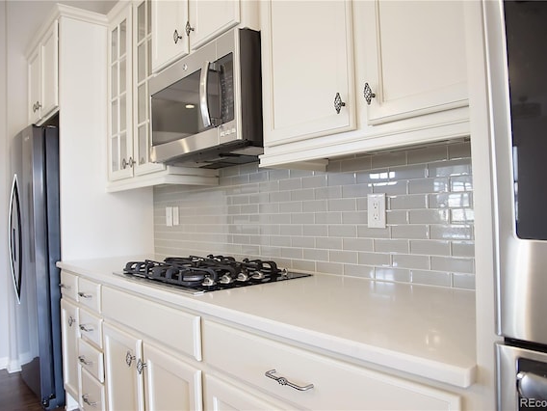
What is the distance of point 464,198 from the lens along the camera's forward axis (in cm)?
131

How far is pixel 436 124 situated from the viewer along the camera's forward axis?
1059mm

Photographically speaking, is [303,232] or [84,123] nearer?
[303,232]

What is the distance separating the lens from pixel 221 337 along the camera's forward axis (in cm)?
123

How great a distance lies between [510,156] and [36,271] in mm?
2803

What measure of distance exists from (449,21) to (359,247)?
2.82ft

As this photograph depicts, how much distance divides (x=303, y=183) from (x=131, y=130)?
4.07 feet

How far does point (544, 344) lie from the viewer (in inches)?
23.5

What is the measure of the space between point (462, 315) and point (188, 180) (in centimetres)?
164

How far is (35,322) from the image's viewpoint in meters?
2.76

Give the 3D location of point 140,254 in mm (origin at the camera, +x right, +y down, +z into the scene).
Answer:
(-947, 346, 3016)

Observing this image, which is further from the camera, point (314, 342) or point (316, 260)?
point (316, 260)

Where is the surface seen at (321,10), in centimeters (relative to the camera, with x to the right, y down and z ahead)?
(15, -61, 132)

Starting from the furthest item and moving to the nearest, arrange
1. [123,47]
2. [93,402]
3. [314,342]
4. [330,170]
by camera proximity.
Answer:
[123,47], [93,402], [330,170], [314,342]

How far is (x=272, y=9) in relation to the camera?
152cm

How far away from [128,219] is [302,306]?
210 cm

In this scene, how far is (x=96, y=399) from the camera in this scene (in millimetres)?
2148

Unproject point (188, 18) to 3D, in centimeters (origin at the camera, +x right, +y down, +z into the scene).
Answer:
(-38, -83, 189)

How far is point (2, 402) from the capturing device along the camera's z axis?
2.87 m

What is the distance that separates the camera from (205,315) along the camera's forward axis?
1.30 meters

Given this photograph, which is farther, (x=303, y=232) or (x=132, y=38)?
(x=132, y=38)

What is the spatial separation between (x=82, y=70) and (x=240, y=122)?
70.1 inches

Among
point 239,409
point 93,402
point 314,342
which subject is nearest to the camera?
point 314,342
